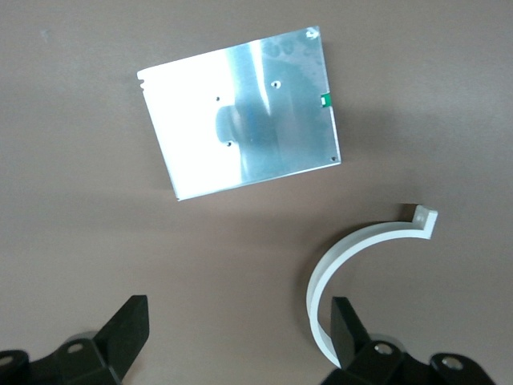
Determine the physical width of the silver metal plate. Use a full sentence.
From the image, the width of the silver metal plate is estimated at 5.1 inches.
Quick one: depth of the white curved bracket? Tell me briefly.
The depth at the white curved bracket is 10.8 inches.
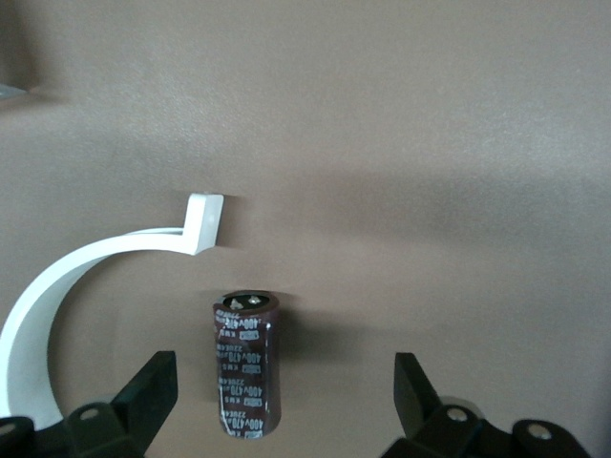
Determine the physical width of the capacitor. Use a full sentence.
From the image, the width of the capacitor is estimated at 1.1 inches.
Quick one: depth of the capacitor? Tell me briefly.
The depth at the capacitor is 6.3 inches.
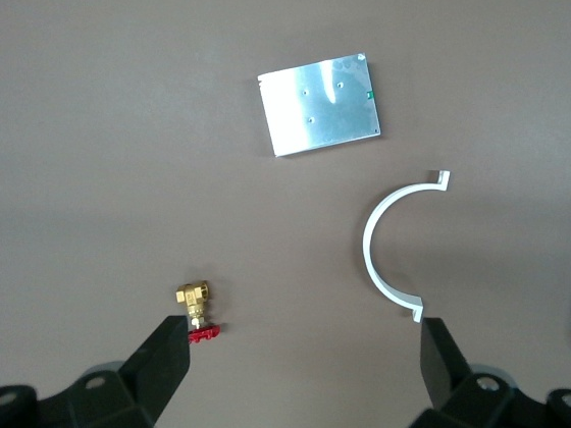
Determine the physical width of the silver plate. Use a full sentence.
From the image, the width of the silver plate is estimated at 5.2 inches.
Quick one: depth of the brass valve? Tell me briefly.
The depth at the brass valve is 20.3 inches.
